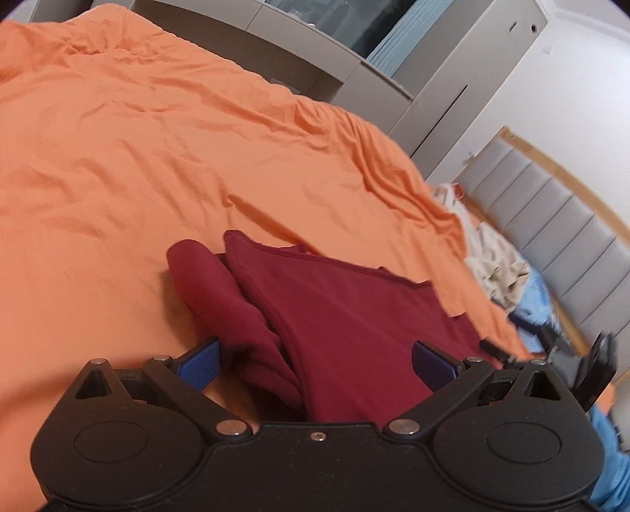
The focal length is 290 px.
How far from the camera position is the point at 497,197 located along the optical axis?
1340mm

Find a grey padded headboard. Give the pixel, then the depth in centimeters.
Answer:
[551,220], 106.4 centimeters

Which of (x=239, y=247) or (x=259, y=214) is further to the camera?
(x=259, y=214)

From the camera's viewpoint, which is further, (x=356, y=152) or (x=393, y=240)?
(x=356, y=152)

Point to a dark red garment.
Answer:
(347, 315)

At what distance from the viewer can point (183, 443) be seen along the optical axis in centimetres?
5.1

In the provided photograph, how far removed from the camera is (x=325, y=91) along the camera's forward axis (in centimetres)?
158.5

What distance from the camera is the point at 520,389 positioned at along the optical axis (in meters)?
0.068

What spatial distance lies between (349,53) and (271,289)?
1679 mm

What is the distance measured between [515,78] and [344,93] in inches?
55.25

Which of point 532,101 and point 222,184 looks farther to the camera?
point 532,101

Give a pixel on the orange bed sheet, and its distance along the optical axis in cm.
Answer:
[158,157], 34.5 cm

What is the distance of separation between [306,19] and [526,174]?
2.005 meters

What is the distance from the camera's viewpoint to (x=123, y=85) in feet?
1.469

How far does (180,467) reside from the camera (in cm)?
4.4

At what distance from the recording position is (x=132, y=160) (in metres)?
0.302

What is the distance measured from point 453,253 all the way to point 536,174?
0.897 m

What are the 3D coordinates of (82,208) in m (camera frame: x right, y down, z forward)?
(-0.231, -0.062, 0.213)

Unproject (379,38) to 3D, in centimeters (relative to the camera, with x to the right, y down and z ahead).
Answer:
(51.0, -196.8, 186.7)

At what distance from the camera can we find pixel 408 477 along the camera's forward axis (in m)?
0.044
